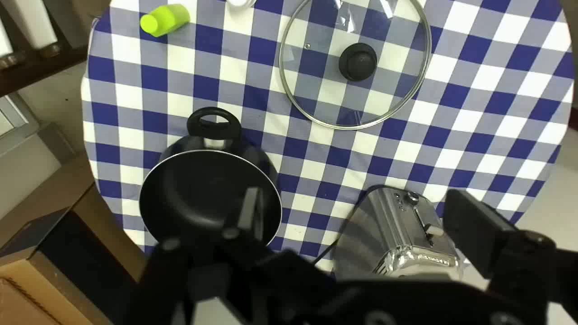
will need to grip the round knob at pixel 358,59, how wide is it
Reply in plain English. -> 0.058 metres, roughly.
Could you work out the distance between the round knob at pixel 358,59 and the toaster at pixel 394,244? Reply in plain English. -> Roughly 0.310 metres in a straight line.
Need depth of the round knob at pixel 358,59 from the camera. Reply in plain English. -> About 0.516 metres.
